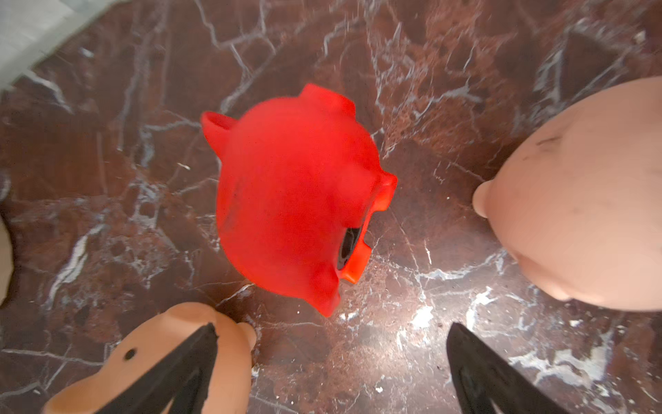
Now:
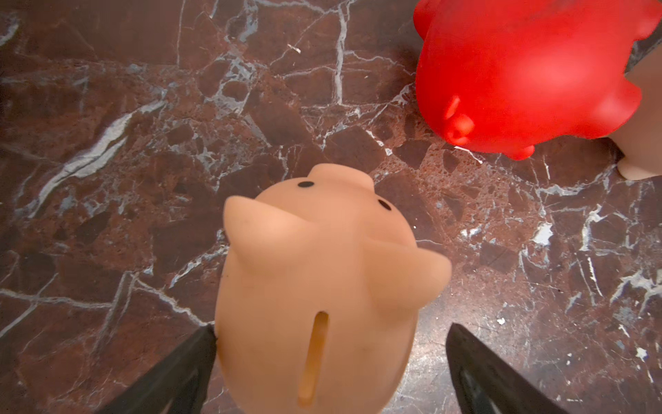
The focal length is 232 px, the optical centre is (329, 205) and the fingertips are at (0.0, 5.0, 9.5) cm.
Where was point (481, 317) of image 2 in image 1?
[360, 386]
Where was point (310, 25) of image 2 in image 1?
[193, 141]
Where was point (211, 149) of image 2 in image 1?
[140, 257]
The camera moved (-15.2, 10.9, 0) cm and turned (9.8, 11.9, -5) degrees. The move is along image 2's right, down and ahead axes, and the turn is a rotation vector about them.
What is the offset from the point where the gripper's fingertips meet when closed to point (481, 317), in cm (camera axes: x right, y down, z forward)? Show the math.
In image 1: (360, 386)
Lens distortion: small
With the camera's turn undone = (360, 386) rotated by (-9.8, -11.9, 5) degrees = (292, 461)
Shift in x = 292 − 481 = -189 px
Pixels from centre = 292 − 329 = -37 px
Depth = (focal length × move right − pixels from centre × move ahead) ÷ shift = (232 × (-15.2) − (-37) × 0) ÷ (-189) = (-3526.4 − 0) ÷ (-189) = -3526.4 ÷ (-189) = 18.7 cm
Right of the camera ≈ 12.3 cm
Down from the camera ≈ 8.4 cm
From the fingertips = (right, down, depth) − fingertips = (12.3, 8.4, 18.7) − (0.0, 5.0, 9.5) = (12.3, 3.4, 9.2) cm
If I closed now, would that point be between the fingertips? no
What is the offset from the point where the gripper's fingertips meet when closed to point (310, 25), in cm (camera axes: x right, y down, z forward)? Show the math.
In image 1: (193, 141)
Lens distortion: small
With the camera's turn undone = (193, 141) rotated by (-9.8, -11.9, 5) degrees = (131, 161)
Shift in x = 131 − 310 = -179 px
Pixels from centre = 131 − 329 = -198 px
Depth = (focal length × move right − pixels from centre × move ahead) ÷ shift = (232 × (-15.2) − (-198) × 0) ÷ (-179) = (-3526.4 − 0) ÷ (-179) = -3526.4 ÷ (-179) = 19.7 cm
Right of the camera ≈ -1.6 cm
Down from the camera ≈ -14.4 cm
From the fingertips = (right, down, depth) − fingertips = (-1.6, -14.4, 19.7) − (0.0, 5.0, 9.5) = (-1.6, -19.4, 10.2) cm
If I closed now, would that point be between the fingertips? no
